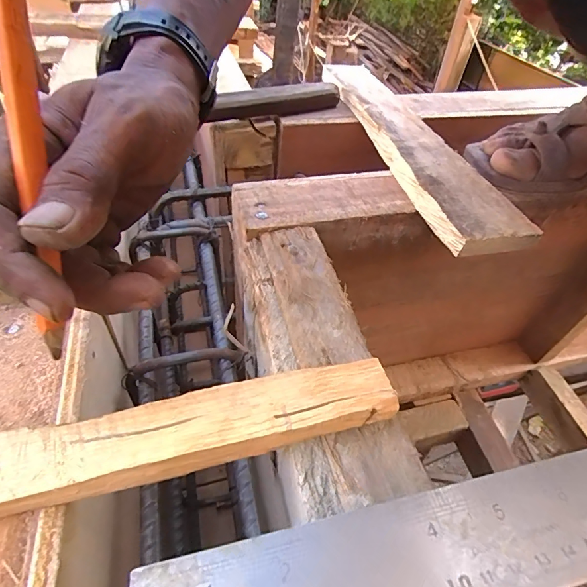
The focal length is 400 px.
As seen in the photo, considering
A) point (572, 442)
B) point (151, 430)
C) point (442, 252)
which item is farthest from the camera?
point (572, 442)

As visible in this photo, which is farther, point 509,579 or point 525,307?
point 525,307

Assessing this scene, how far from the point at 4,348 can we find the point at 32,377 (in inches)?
1.09

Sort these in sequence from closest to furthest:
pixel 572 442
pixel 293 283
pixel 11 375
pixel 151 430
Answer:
1. pixel 151 430
2. pixel 11 375
3. pixel 293 283
4. pixel 572 442

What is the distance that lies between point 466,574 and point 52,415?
18.7 cm

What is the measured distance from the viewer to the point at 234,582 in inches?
4.85

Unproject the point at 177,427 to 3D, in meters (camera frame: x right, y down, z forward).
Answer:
(-0.051, 0.059, 0.174)

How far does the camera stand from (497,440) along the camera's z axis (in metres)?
0.619

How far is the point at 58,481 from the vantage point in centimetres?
15.7

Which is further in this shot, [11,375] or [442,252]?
[442,252]

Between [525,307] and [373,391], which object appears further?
[525,307]

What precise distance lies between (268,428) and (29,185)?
0.133 metres

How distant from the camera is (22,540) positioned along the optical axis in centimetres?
15.7

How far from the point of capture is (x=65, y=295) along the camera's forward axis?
13.7 centimetres

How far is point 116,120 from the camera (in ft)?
0.495

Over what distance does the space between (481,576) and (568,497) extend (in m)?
0.044

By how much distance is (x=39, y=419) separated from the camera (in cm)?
19.1

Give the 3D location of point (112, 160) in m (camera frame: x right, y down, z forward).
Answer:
(-0.068, -0.050, 0.149)

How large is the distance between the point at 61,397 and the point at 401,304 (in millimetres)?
424

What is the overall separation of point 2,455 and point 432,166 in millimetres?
353

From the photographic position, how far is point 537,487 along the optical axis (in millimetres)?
142

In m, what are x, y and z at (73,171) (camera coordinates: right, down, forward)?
(-0.078, -0.043, 0.140)

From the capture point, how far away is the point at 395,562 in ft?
0.420
